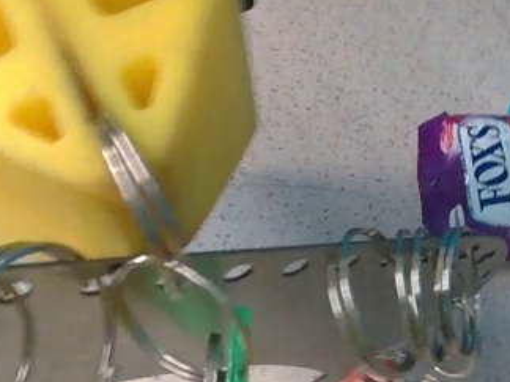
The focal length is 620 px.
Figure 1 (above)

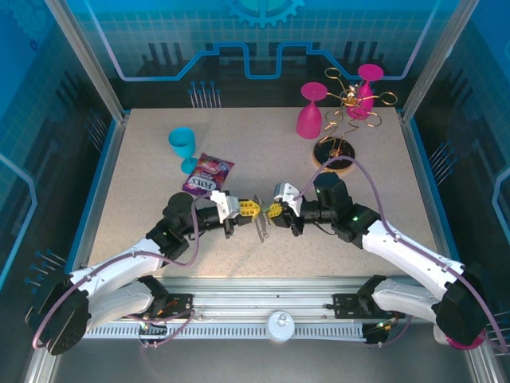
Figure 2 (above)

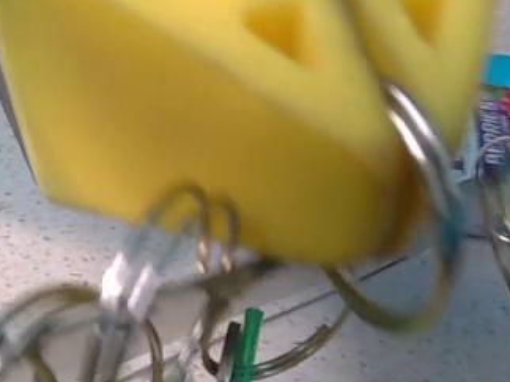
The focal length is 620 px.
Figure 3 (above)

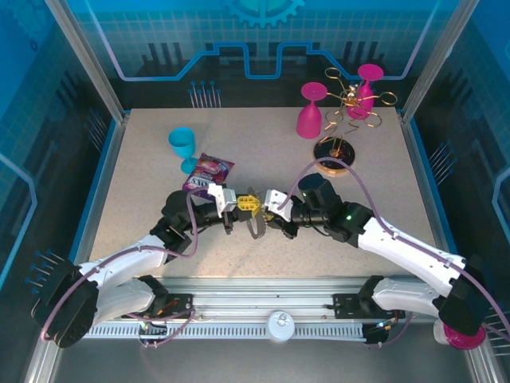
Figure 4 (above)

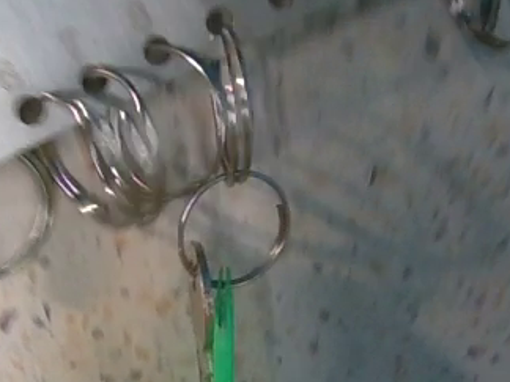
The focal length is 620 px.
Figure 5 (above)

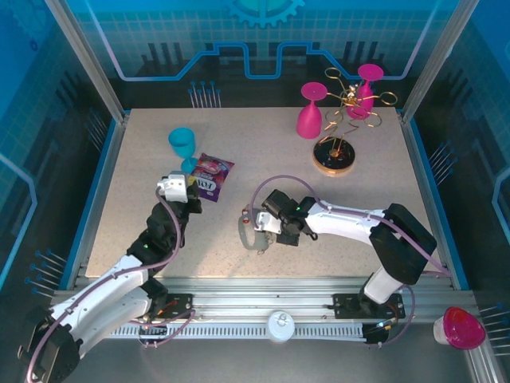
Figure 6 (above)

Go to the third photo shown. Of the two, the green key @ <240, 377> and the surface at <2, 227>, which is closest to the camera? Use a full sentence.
Depth-wise, of the green key @ <240, 377> and the surface at <2, 227>, the nearer is the green key @ <240, 377>.
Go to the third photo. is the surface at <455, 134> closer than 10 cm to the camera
yes
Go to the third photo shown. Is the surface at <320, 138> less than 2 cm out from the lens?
no
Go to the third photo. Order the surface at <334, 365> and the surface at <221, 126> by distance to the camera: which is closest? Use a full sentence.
The nearer to the camera, of the surface at <334, 365> and the surface at <221, 126>, is the surface at <221, 126>.
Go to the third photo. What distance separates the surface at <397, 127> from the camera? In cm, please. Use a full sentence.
Measured from the camera, the surface at <397, 127> is 4.6 cm away.
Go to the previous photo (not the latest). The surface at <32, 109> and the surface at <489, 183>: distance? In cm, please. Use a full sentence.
Between the surface at <32, 109> and the surface at <489, 183>, the distance is 8.4 cm.
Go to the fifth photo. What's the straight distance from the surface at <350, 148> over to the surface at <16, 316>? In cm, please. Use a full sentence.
Measured in 3D, the distance from the surface at <350, 148> to the surface at <16, 316> is 6.4 cm.
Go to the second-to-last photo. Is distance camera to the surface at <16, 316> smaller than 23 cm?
yes
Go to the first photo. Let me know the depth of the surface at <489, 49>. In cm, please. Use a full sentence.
The depth of the surface at <489, 49> is 54.1 cm.
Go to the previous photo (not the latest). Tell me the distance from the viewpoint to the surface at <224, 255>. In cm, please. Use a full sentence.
Looking through the camera, the surface at <224, 255> is about 10.8 cm away.
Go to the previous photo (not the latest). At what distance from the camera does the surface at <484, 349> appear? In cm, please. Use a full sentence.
The camera depth at the surface at <484, 349> is 12.9 cm.
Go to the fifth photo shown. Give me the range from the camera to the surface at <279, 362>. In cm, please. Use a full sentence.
The surface at <279, 362> appears at a camera distance of 11.5 cm.
